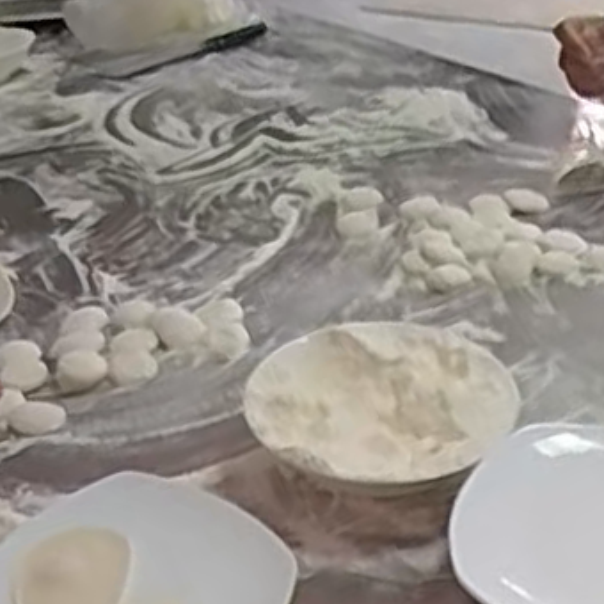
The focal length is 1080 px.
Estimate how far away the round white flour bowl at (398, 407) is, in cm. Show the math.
Edge pixels: (242, 407), (520, 407)
True size ≈ 18.3 cm
Apparent size = 520 - 242 = 278 px
Distance from the camera = focal length * true size / apparent size = 1080 * 18.3 / 278 = 71.1 cm
